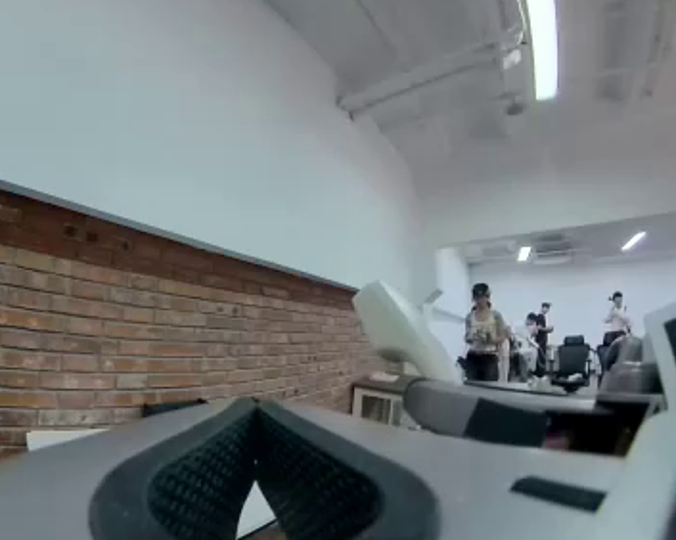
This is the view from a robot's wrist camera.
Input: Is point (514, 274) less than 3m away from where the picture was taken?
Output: No
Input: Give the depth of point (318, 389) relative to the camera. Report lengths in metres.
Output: 1.78
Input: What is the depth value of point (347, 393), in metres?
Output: 2.11
